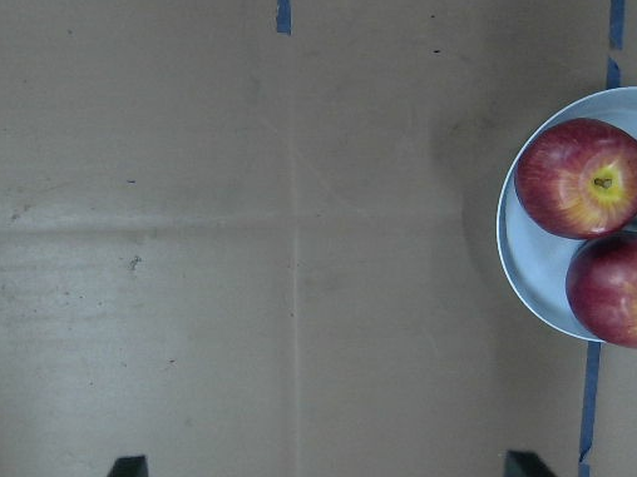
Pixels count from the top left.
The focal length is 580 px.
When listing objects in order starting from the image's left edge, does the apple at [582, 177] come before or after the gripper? after
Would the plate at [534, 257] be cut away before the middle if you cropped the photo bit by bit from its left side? no
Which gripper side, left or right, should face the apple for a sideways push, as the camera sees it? right
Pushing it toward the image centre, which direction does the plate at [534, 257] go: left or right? left
